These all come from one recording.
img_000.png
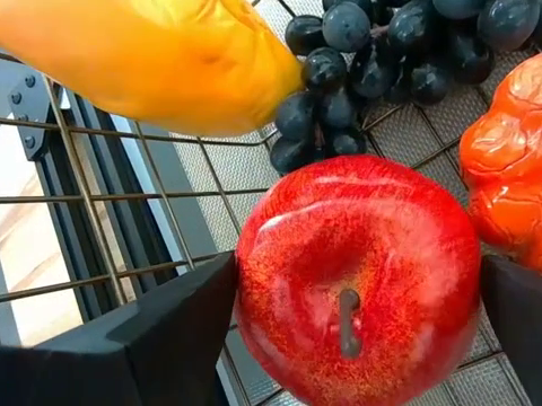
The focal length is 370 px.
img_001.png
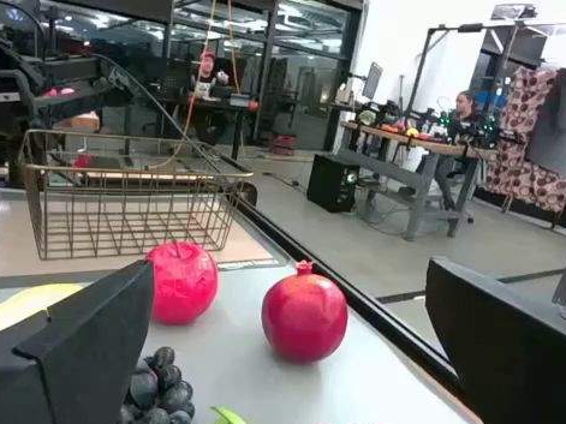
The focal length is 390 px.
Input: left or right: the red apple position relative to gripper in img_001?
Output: Left.
